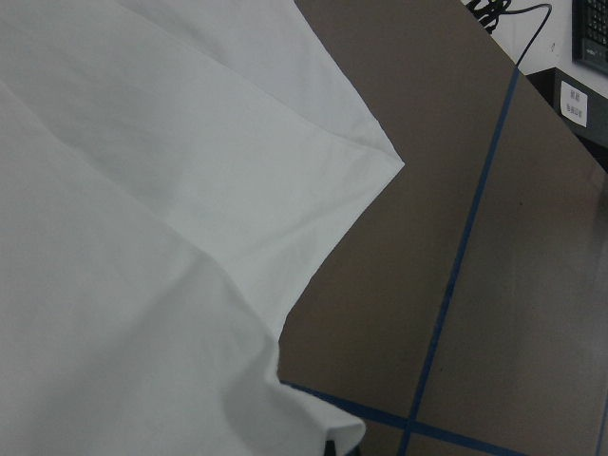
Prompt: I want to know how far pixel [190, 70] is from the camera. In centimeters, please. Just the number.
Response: 28.5

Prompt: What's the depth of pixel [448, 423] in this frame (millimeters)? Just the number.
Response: 431

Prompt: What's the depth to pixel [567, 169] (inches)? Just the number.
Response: 21.9

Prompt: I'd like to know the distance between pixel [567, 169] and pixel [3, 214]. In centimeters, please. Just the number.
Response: 59.3

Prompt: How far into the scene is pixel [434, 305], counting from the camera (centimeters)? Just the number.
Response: 41.9

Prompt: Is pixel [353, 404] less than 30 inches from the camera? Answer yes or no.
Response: Yes

